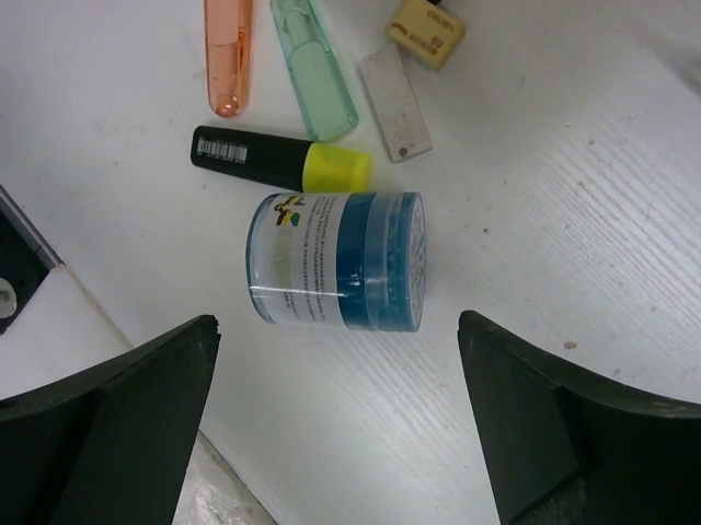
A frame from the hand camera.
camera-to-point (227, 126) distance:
24.8 cm
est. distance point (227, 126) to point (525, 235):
17.4 cm
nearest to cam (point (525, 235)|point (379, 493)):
Point (525, 235)
